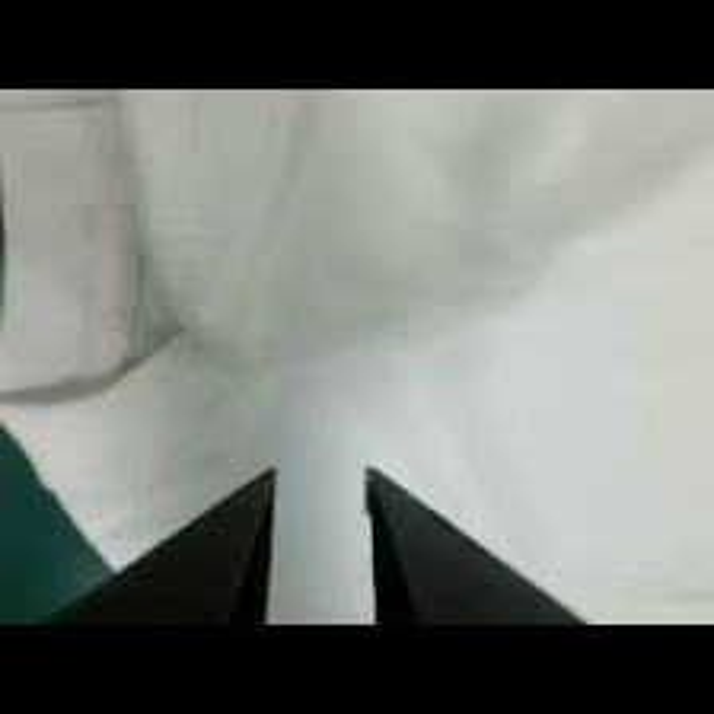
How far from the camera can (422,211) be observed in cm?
22.0

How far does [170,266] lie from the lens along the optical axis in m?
0.212

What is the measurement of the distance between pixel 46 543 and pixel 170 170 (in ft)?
0.417

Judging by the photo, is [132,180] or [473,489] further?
[473,489]

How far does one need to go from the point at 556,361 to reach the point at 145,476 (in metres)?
0.143

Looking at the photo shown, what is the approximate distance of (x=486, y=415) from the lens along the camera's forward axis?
10.57 inches

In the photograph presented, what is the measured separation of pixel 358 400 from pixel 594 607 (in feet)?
0.529

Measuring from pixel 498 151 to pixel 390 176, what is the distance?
0.032 meters

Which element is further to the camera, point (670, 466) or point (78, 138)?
point (670, 466)

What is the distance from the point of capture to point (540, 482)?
290 millimetres

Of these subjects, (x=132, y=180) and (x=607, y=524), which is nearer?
(x=132, y=180)

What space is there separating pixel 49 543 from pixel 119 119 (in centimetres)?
13.5

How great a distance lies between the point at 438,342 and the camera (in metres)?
0.248

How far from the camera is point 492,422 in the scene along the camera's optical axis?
27.1 centimetres

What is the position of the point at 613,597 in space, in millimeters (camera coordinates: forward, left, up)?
(332, -122, -99)

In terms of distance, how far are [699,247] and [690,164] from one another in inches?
1.21

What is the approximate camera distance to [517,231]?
9.16 inches

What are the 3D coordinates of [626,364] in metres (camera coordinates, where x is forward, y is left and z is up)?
(0.273, -0.105, 0.002)

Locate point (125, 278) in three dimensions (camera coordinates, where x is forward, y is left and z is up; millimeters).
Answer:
(213, 58, 25)

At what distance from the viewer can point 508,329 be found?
253 millimetres

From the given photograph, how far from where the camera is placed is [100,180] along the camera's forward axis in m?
0.199
